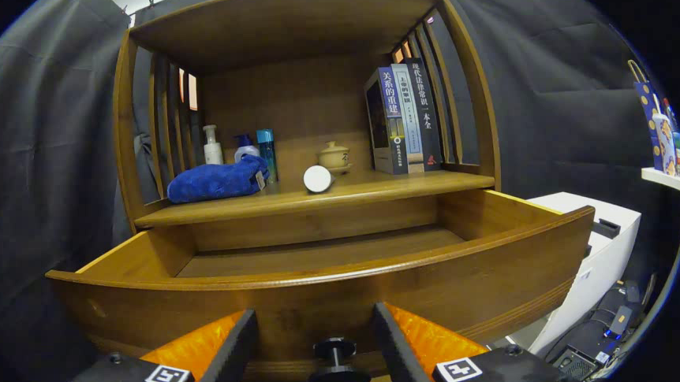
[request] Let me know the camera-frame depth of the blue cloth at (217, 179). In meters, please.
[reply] around 0.388 m
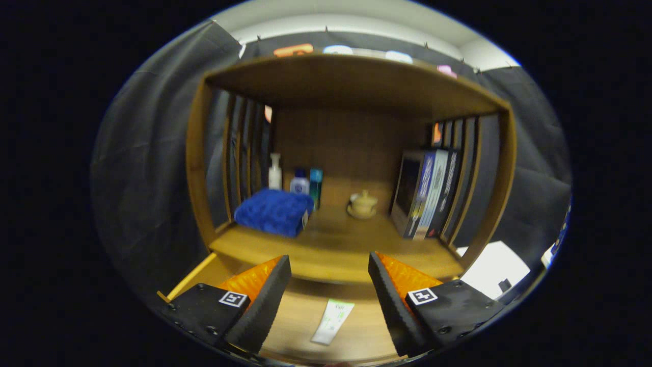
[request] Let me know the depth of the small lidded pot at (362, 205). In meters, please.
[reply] around 0.514 m
